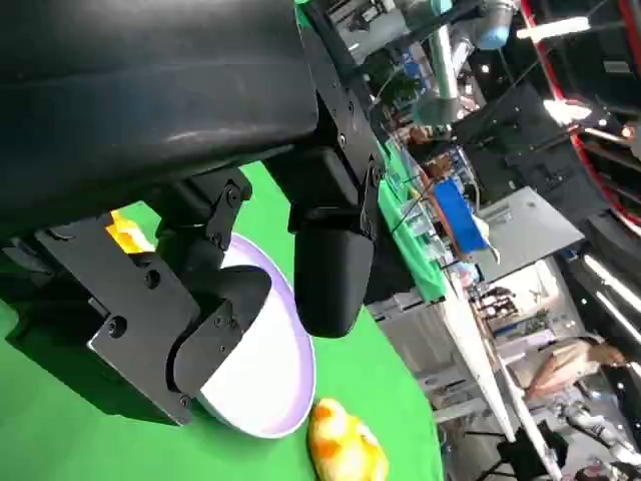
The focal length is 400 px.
distance point [273, 350] and the plate @ [269, 377]
(in mm)
33 mm
What's the as-the-crow-flies distance from point [284, 304] to point [271, 344] in mm?
65 mm
Which is the more distant of the plate @ [269, 377] and point [284, 304]?
point [284, 304]
Which would the camera see as farther away: point [399, 242] or point [545, 156]?
point [545, 156]
Find the difference in distance from the camera, point [276, 248] versus point [273, 350]. (in mm)
127 mm
Please report the distance between the lens and point [20, 439]. (in mm)
192 mm
